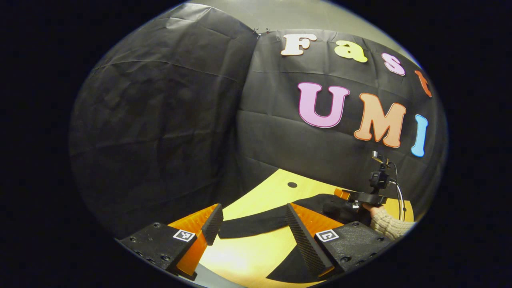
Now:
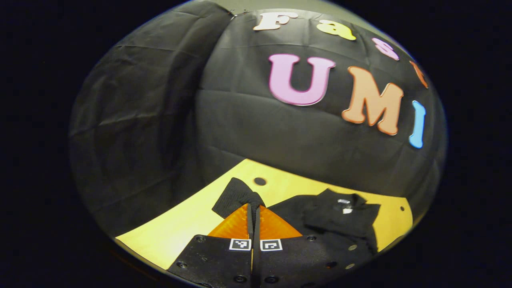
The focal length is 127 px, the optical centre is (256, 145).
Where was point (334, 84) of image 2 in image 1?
[348, 109]
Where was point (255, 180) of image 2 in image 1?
[288, 184]
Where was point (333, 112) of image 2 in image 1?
[347, 132]
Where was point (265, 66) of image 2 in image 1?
[295, 93]
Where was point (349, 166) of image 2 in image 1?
[359, 174]
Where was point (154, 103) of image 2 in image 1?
[207, 122]
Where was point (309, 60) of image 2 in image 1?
[329, 89]
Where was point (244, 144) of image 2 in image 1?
[278, 157]
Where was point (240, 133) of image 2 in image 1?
[275, 148]
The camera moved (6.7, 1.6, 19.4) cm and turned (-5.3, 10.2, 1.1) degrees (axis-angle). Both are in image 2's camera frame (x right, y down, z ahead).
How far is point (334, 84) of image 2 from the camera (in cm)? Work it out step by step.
Same point in image 1: (348, 109)
Lens distortion: too large to triangulate
Depth ≈ 44.1 cm
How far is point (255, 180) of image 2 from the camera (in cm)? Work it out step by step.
Same point in image 1: (288, 184)
Lens distortion: too large to triangulate
Depth ≈ 47.4 cm
